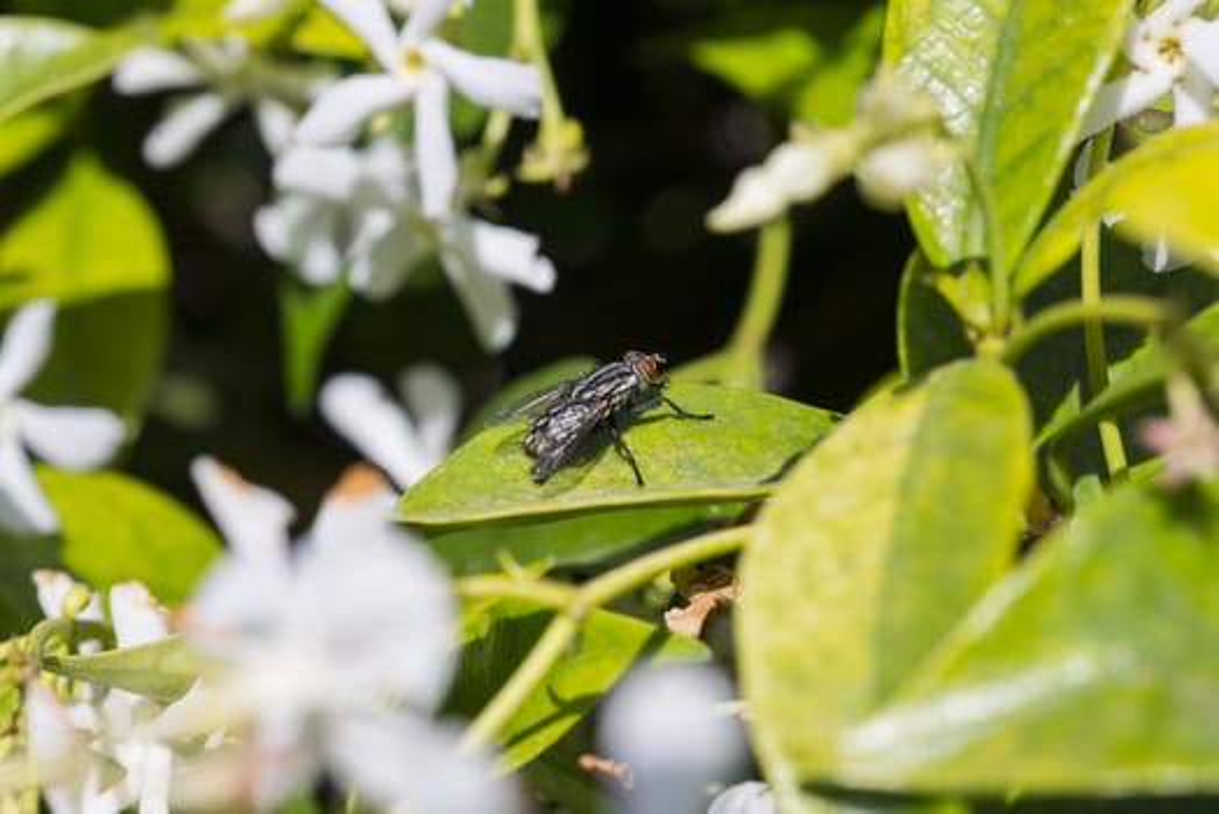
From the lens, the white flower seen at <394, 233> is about 0.286 meters away.
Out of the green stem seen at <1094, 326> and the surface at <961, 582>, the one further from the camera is the green stem seen at <1094, 326>.
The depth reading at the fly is 0.230 meters.
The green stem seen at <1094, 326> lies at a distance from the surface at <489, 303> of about 0.090 meters.
